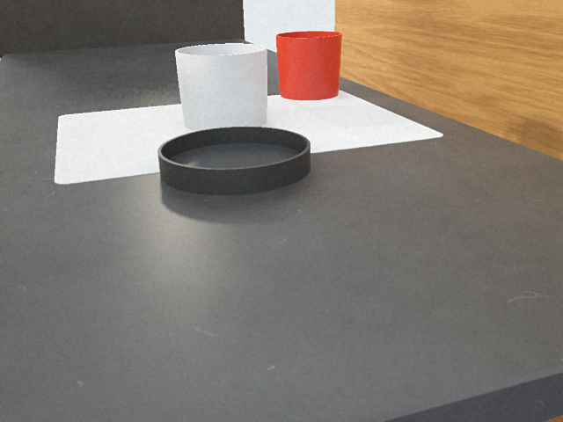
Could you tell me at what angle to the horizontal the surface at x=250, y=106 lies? 87 deg
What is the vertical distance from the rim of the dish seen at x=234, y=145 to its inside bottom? 16 mm
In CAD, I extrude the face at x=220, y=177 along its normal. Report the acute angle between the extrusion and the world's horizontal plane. 0 deg
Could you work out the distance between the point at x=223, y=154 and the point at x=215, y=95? 103 mm
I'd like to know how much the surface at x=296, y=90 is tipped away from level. 86 deg
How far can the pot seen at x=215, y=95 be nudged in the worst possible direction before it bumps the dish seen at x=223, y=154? 58 mm
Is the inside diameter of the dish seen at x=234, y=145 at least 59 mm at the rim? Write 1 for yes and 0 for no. 1
